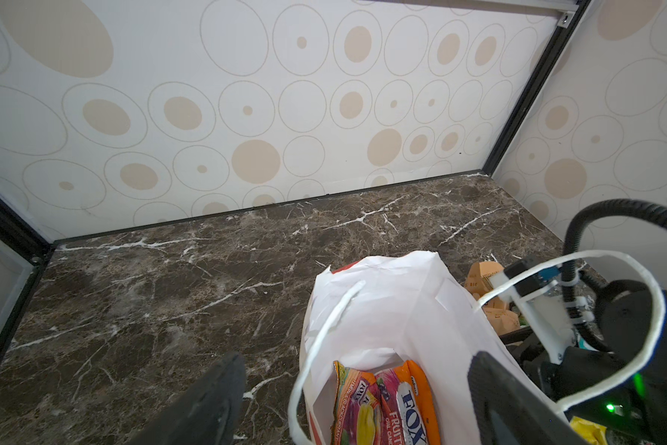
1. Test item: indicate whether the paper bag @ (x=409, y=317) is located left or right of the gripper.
right
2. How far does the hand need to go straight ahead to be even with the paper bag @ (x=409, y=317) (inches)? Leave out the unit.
7
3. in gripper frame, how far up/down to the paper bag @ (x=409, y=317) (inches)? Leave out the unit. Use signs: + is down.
6
